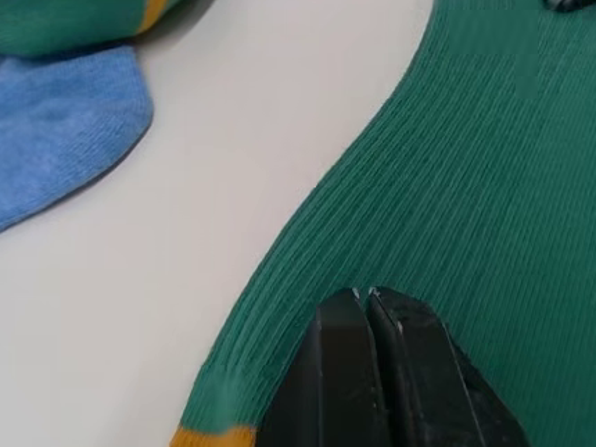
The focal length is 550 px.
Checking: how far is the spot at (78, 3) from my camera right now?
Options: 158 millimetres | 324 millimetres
158 millimetres
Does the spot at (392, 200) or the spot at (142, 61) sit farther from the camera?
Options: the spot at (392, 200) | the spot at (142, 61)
the spot at (142, 61)
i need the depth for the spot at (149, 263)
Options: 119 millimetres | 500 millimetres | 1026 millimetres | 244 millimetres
119 millimetres
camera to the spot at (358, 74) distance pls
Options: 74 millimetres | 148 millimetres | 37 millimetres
148 millimetres
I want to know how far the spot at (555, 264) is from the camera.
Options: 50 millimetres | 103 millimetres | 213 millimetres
103 millimetres
